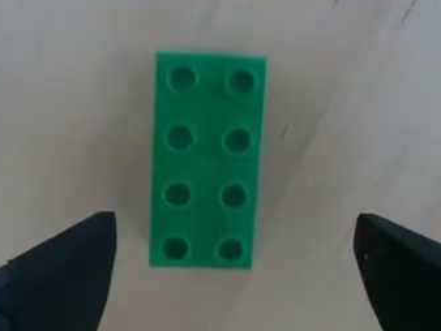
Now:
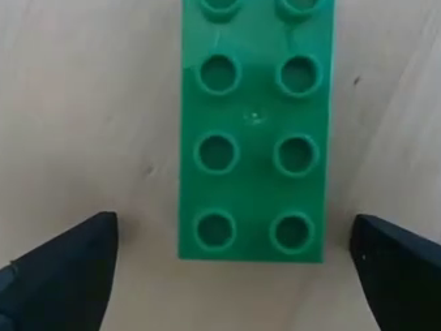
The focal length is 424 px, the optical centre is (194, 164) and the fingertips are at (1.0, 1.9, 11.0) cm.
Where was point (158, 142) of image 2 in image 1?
[134, 166]
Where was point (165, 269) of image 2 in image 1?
[138, 271]
